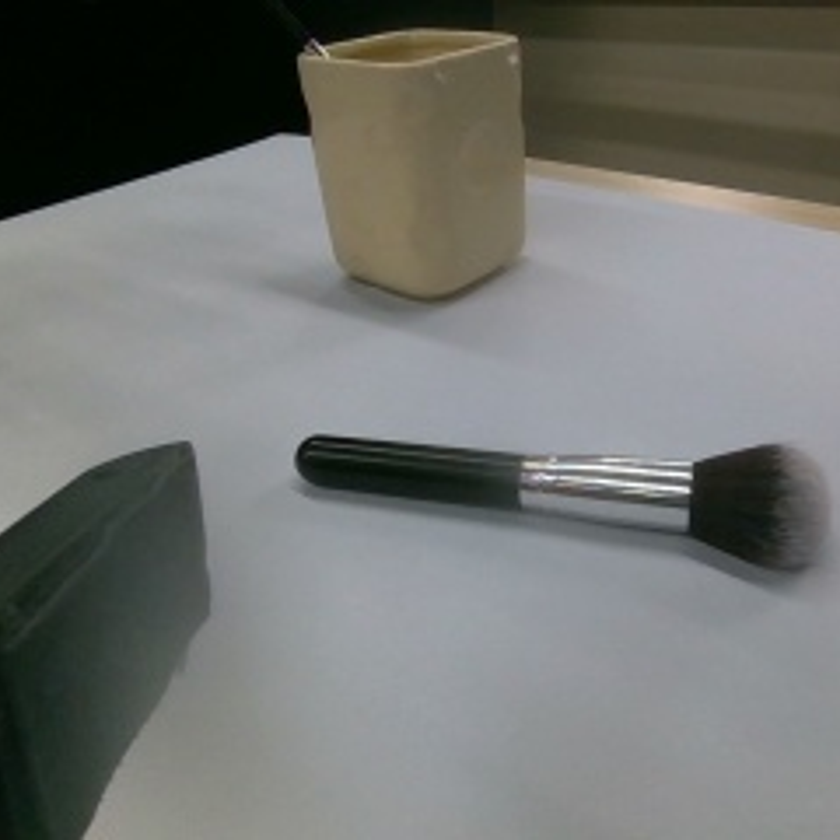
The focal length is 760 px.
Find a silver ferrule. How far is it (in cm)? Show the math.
Location: (635, 491)
Edge pixels: (521, 480), (688, 497)
Size in the image = sqrt((688 - 521)^2 + (497 - 480)^2) = 168 px
True size: about 4.9 cm
Depth = focal length * true size / size in the image = 760 * 4.9 / 168 = 22.2 cm
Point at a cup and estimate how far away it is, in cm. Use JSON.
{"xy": [411, 96], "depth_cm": 31.1}
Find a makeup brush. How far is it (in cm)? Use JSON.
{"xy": [740, 498], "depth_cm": 20.9}
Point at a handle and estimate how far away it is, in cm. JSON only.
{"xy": [463, 477], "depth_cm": 23.8}
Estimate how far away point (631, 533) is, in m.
0.229
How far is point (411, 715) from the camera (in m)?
0.182
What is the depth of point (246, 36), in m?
0.886
